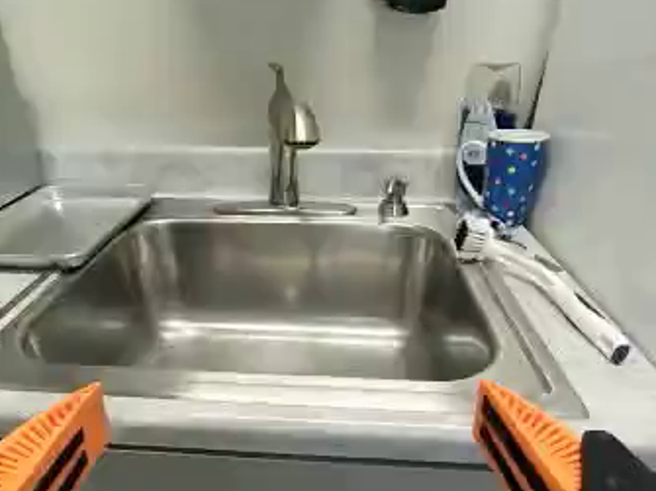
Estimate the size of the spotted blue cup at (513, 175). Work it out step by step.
Actual size ~ 14.5 cm
Endpoints: (509, 225), (518, 130)
Apparent size = sqrt((518 - 509)**2 + (225 - 130)**2) = 95 px
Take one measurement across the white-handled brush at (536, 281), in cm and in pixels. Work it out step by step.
Actual size ~ 25.8 cm
Endpoints: (459, 228), (630, 346)
Apparent size = sqrt((630 - 459)**2 + (346 - 228)**2) = 208 px
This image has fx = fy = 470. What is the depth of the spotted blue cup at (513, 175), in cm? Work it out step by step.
Depth = focal length * actual size / apparent size = 470 * 14.5 / 95 = 71.7 cm
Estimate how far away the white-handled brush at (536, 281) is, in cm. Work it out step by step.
Depth = focal length * actual size / apparent size = 470 * 25.8 / 208 = 58.3 cm
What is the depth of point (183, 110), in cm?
88.6
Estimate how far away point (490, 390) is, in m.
0.168
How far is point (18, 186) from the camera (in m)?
0.843
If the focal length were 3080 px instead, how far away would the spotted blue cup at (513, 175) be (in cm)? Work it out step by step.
Depth = focal length * actual size / apparent size = 3080 * 14.5 / 95 = 470.1 cm
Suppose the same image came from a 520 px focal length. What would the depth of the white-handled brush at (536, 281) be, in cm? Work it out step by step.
Depth = focal length * actual size / apparent size = 520 * 25.8 / 208 = 64.5 cm
